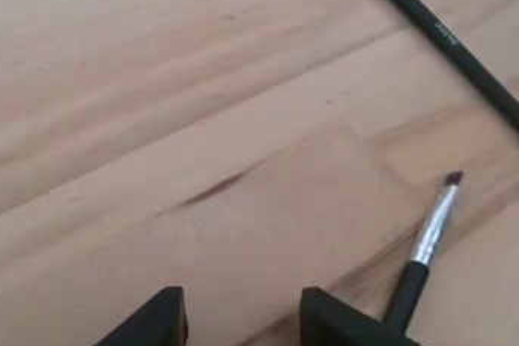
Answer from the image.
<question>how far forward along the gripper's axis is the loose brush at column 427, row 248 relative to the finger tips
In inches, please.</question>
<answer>0.5</answer>
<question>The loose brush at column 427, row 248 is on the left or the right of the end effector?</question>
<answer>right</answer>
